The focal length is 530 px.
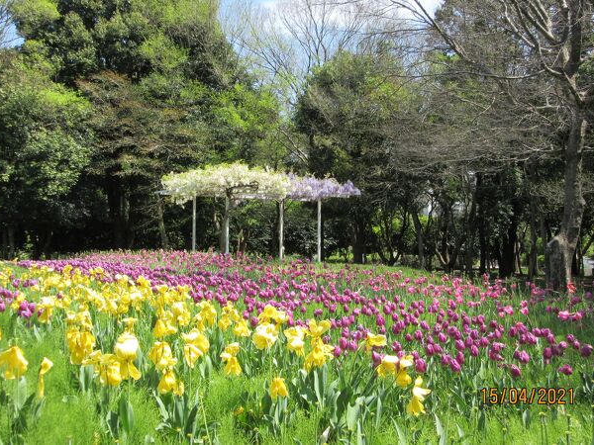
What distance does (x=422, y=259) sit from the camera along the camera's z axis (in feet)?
56.0

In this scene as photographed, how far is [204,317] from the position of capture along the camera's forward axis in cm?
284

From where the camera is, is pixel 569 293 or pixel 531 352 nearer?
pixel 531 352

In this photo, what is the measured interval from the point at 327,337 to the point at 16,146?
1506 centimetres

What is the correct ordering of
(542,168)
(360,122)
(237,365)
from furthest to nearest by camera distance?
(360,122), (542,168), (237,365)

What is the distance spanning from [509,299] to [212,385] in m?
4.04

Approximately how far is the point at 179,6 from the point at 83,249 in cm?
981

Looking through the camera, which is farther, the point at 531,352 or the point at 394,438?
the point at 531,352

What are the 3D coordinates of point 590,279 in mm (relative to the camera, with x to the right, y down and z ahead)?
(9399, 1822, 17111)

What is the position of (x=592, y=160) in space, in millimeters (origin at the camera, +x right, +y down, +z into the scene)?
(6469, -1355, 11699)

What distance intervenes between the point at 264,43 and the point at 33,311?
1961 cm

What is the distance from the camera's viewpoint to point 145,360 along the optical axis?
9.72 feet

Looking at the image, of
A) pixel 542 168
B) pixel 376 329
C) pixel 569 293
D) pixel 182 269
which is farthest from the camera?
pixel 542 168

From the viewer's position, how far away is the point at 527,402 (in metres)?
2.77

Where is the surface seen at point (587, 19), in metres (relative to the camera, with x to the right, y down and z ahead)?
(3.32, -2.32, 6.10)

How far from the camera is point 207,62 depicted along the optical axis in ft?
64.5

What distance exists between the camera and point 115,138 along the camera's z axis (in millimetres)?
17879

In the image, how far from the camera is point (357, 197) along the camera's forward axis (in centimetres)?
1703

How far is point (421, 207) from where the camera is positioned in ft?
59.0

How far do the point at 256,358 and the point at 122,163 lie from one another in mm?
15001

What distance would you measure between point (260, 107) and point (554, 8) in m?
12.0

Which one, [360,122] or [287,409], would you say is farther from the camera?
[360,122]

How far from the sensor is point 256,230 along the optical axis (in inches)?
819
